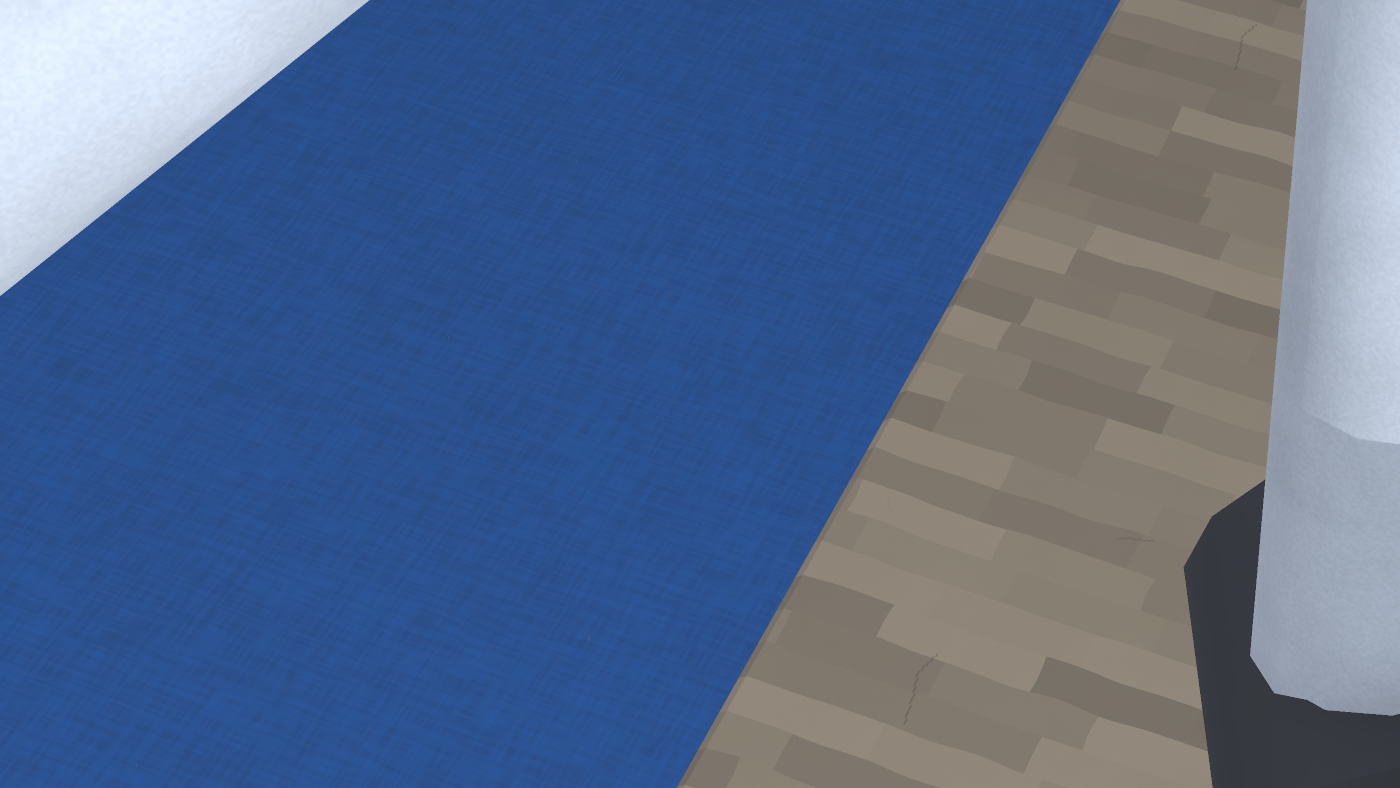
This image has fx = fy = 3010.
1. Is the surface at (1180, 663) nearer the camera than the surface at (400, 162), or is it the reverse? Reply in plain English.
The surface at (1180, 663) is nearer.
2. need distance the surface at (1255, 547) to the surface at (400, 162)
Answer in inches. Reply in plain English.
I'd say 67.9 inches.
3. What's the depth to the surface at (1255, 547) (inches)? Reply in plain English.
Roughly 21.4 inches.
